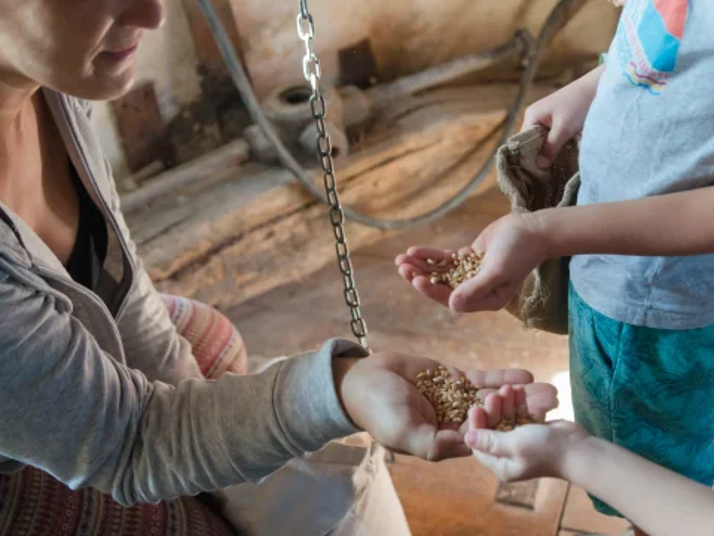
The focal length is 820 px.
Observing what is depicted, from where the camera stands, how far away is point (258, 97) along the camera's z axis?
2.22 m

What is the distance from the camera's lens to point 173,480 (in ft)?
3.33

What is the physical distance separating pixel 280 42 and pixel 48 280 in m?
1.40

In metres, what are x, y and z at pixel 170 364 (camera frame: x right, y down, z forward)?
(-0.30, 0.15, 1.32)

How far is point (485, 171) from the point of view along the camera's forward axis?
2138 millimetres

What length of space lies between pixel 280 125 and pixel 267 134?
7 centimetres

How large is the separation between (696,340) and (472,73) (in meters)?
1.41

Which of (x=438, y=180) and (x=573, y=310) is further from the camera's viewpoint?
(x=438, y=180)

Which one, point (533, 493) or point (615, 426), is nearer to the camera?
point (615, 426)

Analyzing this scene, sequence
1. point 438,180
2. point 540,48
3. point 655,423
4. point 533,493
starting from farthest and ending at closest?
point 438,180
point 540,48
point 533,493
point 655,423

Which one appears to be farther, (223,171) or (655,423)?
(223,171)

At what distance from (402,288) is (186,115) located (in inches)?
29.2

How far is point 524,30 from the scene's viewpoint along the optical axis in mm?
2138

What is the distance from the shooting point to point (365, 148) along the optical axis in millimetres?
2197

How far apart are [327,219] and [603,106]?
1.34 metres

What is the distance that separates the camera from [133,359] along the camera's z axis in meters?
1.32

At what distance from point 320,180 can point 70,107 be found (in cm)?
114

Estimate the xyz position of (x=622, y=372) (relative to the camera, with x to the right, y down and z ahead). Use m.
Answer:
(0.34, 0.13, 1.04)

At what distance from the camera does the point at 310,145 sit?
2.18 meters

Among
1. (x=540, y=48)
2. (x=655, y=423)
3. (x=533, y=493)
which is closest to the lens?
(x=655, y=423)

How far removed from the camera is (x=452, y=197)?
7.32 ft

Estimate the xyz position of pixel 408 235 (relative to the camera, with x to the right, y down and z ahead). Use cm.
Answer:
(14, -9, 229)

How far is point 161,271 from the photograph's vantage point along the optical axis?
2.03 metres
